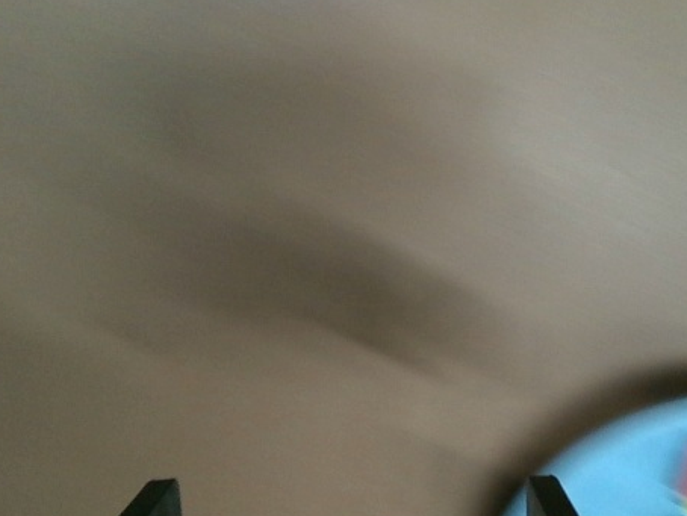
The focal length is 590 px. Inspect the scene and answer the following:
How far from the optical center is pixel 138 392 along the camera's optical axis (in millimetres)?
256

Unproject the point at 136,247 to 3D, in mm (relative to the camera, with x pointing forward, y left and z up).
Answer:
(240, 82, 4)

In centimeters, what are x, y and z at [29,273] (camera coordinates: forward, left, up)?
(25.0, 12.8, -0.6)

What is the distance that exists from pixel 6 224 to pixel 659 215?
0.837ft

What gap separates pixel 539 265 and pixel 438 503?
0.367 ft

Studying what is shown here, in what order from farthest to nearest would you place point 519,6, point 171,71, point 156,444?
1. point 156,444
2. point 171,71
3. point 519,6

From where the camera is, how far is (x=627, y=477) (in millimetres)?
226

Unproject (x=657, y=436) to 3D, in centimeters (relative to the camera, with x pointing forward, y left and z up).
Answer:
(22.0, -12.4, -7.1)

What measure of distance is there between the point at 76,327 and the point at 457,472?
17.1 centimetres

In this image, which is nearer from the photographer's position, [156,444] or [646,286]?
[646,286]

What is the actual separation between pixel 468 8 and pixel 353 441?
0.175 metres

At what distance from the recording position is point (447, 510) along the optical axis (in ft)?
0.810

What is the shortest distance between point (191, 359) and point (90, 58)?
0.122 m

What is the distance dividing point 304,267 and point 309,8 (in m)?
0.095

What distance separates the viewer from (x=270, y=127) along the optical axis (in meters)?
0.223

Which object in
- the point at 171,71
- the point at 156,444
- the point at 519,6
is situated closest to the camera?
the point at 519,6

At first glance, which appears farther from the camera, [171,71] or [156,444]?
[156,444]

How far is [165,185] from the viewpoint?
23.3 cm

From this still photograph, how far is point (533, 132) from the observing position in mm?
209

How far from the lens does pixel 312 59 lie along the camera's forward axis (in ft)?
0.706

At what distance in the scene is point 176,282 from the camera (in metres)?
0.241

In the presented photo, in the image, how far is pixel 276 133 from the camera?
0.223 m

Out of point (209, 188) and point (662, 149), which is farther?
point (209, 188)
